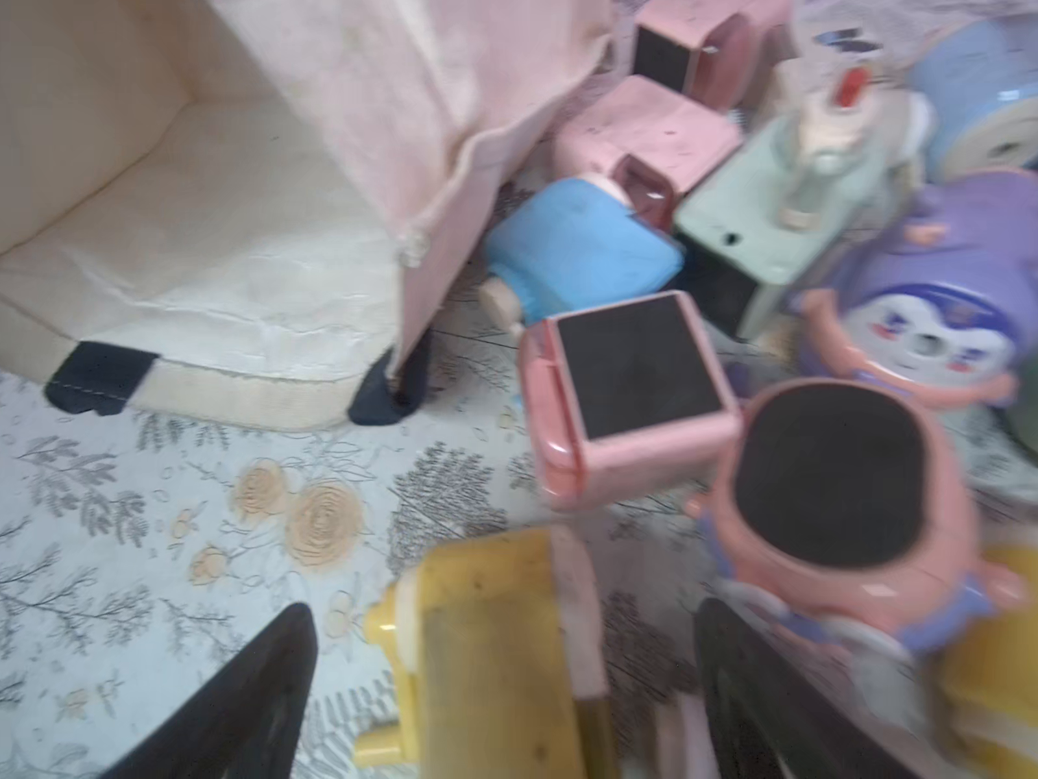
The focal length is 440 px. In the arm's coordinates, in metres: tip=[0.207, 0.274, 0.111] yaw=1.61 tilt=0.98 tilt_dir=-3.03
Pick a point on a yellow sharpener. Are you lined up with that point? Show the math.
Yellow sharpener: pixel (493, 661)
Where the gripper would land if lowered vertically: (523, 637)
Gap right in the image ≈ -0.010 m
Gap up in the image ≈ -0.007 m
Image right, in the arm's axes = (cos(yaw), sin(yaw)) = (cos(1.61), sin(1.61)) = (-0.039, 0.999)
Image up, in the arm's axes = (-sin(yaw), cos(yaw)) = (-0.999, -0.039)
Move = gap right · image right + gap up · image up = -0.010 · (-0.039, 0.999) + (-0.007) · (-0.999, -0.039) = (0.007, -0.010) m
Goal = tip + move = (0.207, 0.274) + (0.007, -0.010) = (0.214, 0.264) m
Distance to move = √(0.007² + (-0.010)²) = 0.012 m
Lined up (within 0.02 m)? 0.012 < 0.02, so yes
